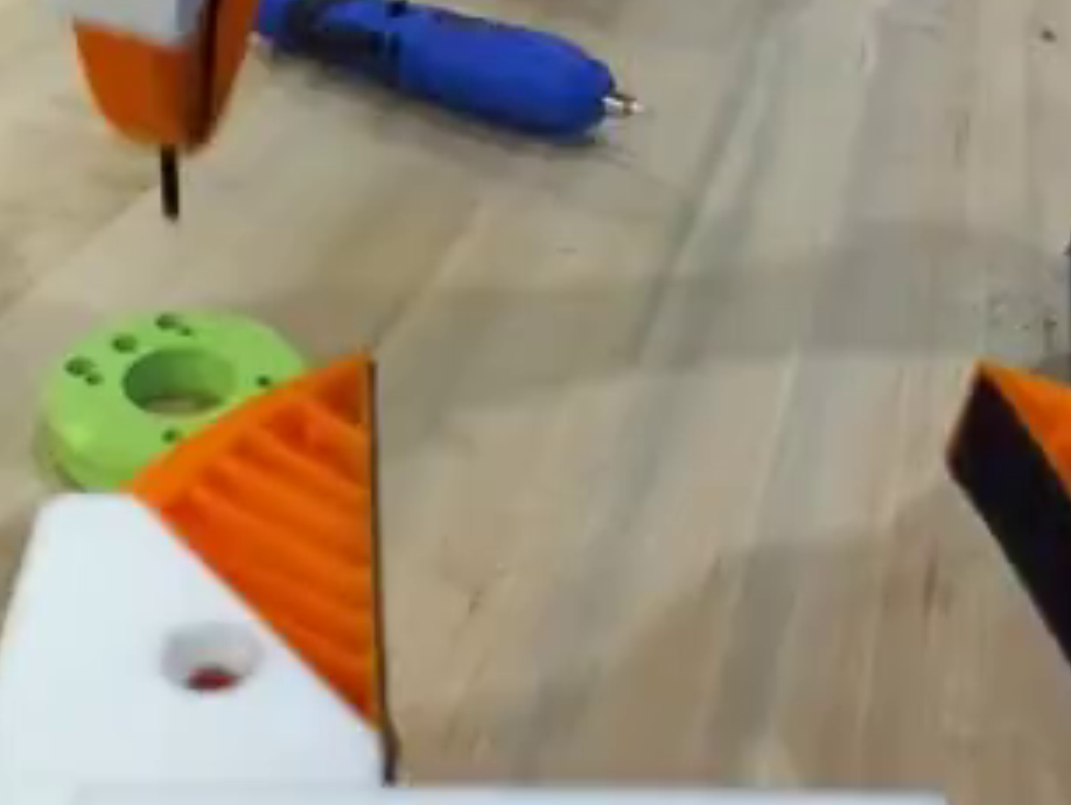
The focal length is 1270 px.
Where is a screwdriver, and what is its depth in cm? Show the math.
Location: (505, 75)
Opposite edges: (438, 103), (460, 15)
Apparent size = sqrt((460 - 438)^2 + (103 - 15)^2) = 91 px
True size: about 4.4 cm
Distance from the camera = focal length * true size / apparent size = 1270 * 4.4 / 91 = 61.4 cm
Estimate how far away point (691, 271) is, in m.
0.527
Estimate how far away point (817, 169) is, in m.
0.603
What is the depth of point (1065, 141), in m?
0.638
